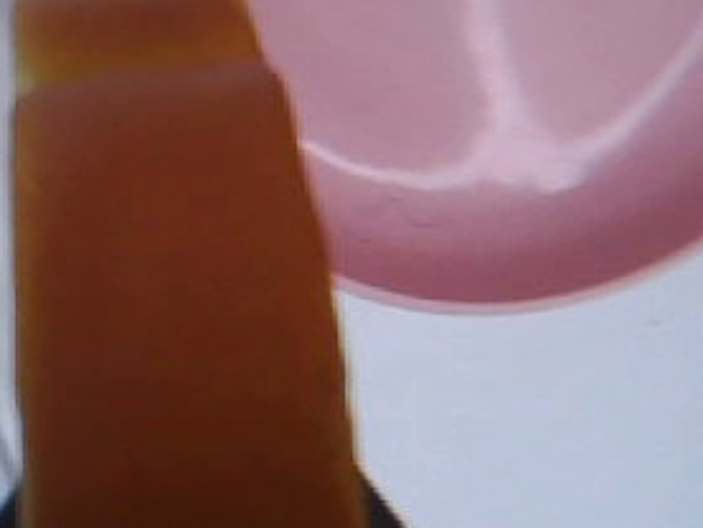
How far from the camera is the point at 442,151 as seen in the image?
314 mm

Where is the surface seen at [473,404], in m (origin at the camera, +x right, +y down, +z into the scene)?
(0.031, 0.037, 0.338)

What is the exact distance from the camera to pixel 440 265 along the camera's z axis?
0.307 metres

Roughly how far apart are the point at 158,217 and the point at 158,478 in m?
0.014

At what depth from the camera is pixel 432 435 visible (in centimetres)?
33.6

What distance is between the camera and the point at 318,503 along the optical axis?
0.069 meters

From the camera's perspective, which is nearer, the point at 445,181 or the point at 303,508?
the point at 303,508

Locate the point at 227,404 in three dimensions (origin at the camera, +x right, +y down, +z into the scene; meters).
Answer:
(-0.007, 0.008, 0.068)

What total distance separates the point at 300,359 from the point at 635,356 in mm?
293

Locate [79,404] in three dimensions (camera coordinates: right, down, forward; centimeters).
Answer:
(-1.5, 0.8, 6.7)

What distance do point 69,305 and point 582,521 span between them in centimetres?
30.6

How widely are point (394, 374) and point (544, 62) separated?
0.087 metres

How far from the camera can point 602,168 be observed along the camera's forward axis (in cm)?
32.4

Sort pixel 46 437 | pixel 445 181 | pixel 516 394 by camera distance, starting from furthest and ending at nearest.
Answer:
pixel 516 394 > pixel 445 181 > pixel 46 437

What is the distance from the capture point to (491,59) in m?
0.314

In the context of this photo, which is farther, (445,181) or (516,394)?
(516,394)

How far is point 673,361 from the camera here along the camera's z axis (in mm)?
356

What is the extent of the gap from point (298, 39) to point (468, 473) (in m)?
0.125

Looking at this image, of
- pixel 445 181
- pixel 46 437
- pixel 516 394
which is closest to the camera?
pixel 46 437

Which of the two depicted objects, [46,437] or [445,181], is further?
[445,181]

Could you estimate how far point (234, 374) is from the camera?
6.8 cm

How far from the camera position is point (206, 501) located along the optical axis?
0.067 m
